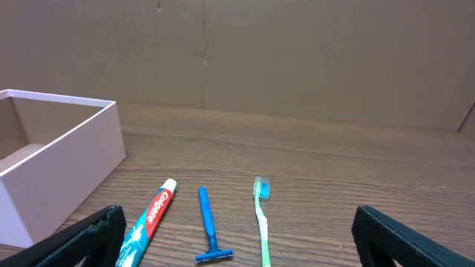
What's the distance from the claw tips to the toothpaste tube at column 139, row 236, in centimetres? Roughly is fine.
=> 22 centimetres
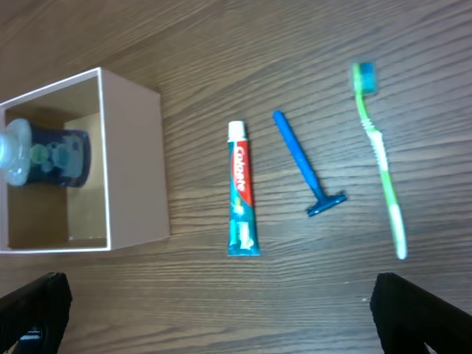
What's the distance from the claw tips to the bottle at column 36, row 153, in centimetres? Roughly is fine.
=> 37 centimetres
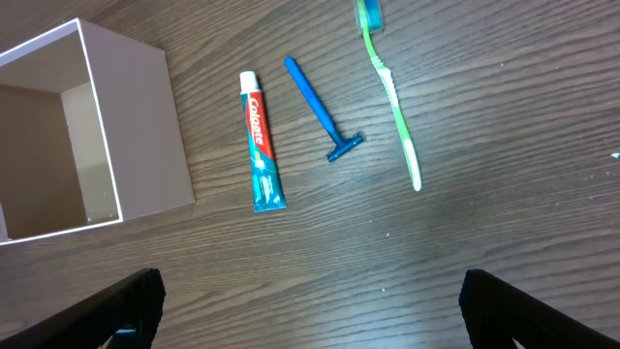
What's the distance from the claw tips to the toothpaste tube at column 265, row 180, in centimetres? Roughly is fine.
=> 24 centimetres
